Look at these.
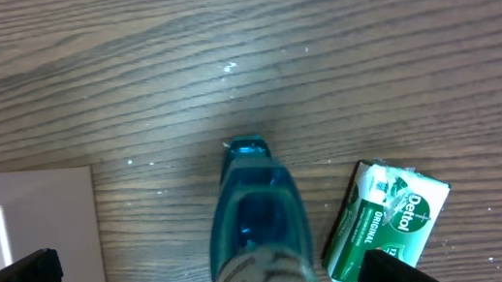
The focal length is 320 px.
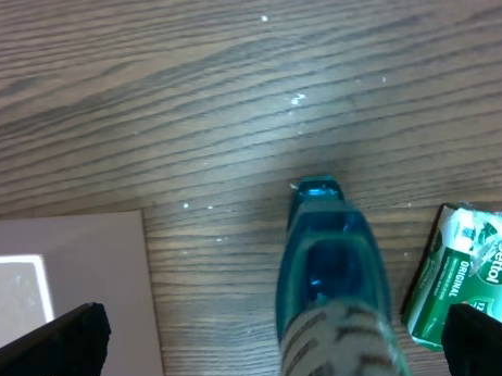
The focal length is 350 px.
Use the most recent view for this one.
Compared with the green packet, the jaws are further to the left in the image.
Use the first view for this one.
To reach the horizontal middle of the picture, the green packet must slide left.
